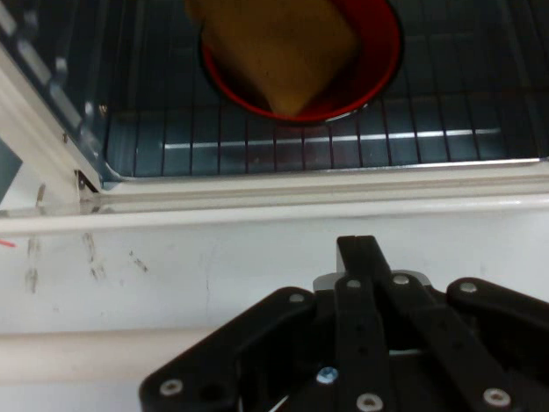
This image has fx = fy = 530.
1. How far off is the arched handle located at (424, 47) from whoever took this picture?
no arched handle in this image
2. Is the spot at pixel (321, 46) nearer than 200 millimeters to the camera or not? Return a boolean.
false
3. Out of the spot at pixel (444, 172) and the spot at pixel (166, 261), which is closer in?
the spot at pixel (444, 172)
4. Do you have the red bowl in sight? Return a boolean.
true
